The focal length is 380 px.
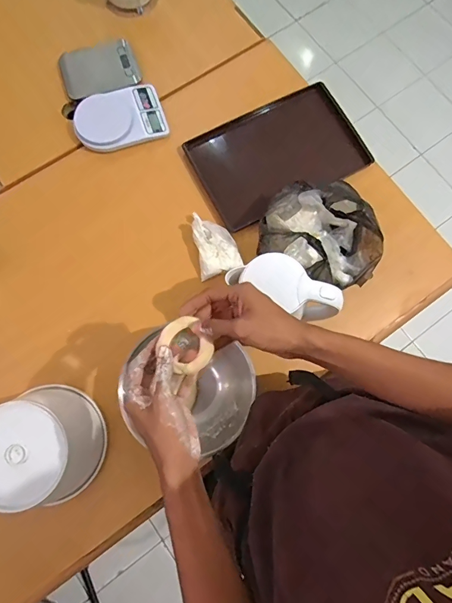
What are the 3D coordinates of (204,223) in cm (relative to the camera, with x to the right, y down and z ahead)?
(-4.5, -16.3, 79.6)

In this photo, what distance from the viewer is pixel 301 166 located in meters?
1.102

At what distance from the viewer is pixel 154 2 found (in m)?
0.951

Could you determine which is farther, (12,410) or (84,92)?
(84,92)

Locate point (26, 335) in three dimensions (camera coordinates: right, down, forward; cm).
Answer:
(-41.3, 7.0, 79.2)

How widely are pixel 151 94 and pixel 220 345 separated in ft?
2.213

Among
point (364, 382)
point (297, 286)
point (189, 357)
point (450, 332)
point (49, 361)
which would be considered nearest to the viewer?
point (364, 382)

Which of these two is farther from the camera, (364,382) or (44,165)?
(44,165)

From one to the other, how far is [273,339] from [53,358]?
0.551 m

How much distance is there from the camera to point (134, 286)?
832mm

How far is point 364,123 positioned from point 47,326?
1.695 metres

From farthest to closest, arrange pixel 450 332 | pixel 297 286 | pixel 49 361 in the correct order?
pixel 450 332, pixel 49 361, pixel 297 286

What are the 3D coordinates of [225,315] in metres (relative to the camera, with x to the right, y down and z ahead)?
(0.000, 0.018, 0.490)

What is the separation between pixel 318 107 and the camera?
94.9 centimetres

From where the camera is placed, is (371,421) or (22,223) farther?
(22,223)

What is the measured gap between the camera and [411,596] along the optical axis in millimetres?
206

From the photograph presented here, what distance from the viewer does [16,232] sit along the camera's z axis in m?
0.837

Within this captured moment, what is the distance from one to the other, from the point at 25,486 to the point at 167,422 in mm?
362

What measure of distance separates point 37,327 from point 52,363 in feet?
0.260

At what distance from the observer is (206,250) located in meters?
0.796

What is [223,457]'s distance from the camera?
63.4 cm

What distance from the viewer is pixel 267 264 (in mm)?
600

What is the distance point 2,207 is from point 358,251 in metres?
0.768
